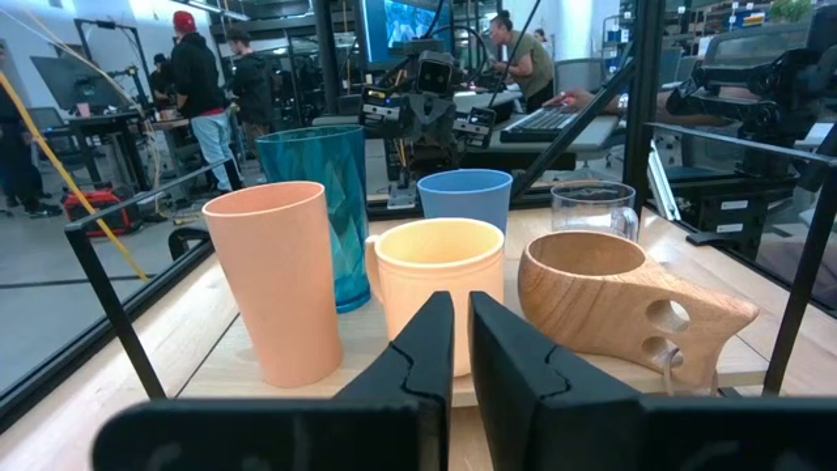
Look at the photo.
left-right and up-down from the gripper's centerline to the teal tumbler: left: 9 cm, then up: 1 cm
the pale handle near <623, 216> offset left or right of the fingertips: right: 15 cm
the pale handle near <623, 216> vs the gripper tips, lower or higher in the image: higher
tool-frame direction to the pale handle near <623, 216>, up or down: down
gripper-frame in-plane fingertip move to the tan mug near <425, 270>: left: 1 cm, then down: 4 cm
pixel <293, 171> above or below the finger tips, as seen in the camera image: above
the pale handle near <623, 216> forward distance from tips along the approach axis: 23 cm
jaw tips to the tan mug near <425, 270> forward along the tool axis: 12 cm
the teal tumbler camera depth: 32 cm
